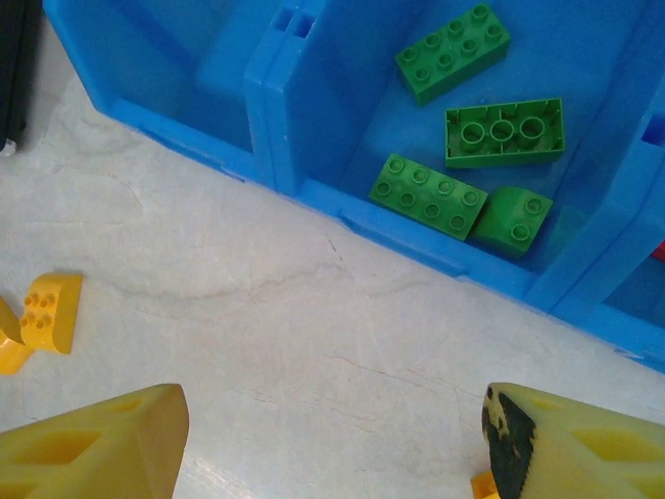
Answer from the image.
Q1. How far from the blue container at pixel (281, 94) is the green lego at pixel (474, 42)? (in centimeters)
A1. The distance is about 14.1 cm.

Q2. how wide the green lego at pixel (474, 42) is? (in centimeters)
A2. Maybe 3.6 cm.

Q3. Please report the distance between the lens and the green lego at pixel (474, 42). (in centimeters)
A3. 24.5 cm.

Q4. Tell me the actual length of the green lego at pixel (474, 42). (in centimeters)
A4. That's around 6.4 cm.

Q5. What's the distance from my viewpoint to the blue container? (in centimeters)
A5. 17.7 cm, roughly.

